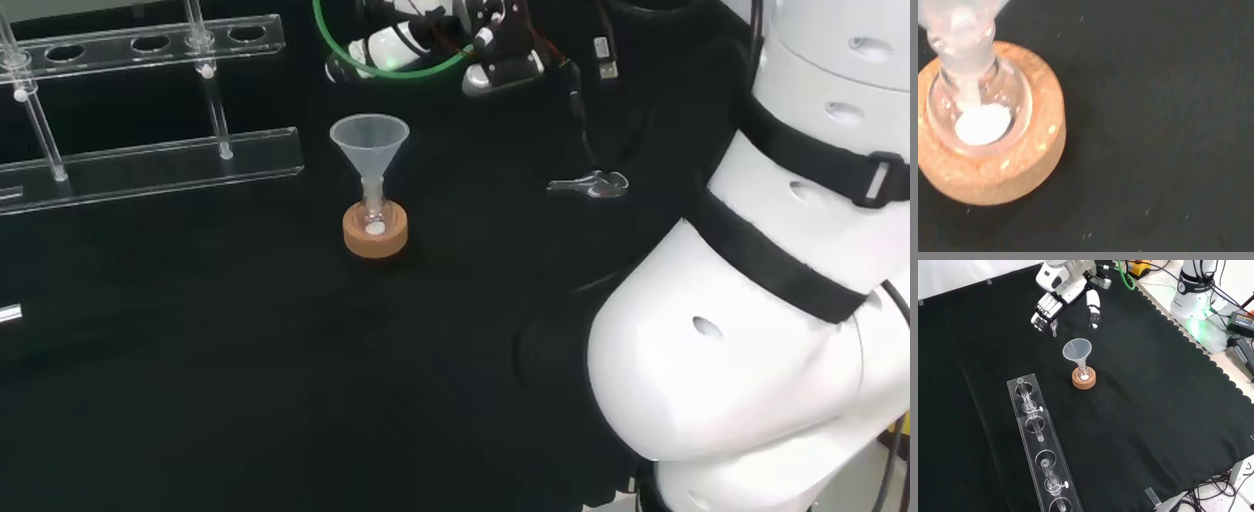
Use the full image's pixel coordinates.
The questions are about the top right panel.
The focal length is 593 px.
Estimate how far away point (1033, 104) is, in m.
0.28
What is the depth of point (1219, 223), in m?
0.28
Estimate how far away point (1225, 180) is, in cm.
28.7
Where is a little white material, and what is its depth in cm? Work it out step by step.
Position in the image: (981, 124)
Edge pixels: (955, 130), (1011, 119)
Span in pixels = √((1011 - 955)² + (130 - 119)²) = 57 px
Actual span ≈ 2.6 cm
Distance from the camera = focal length · actual span / span in pixels = 593 · 2.6 / 57 = 27.0 cm
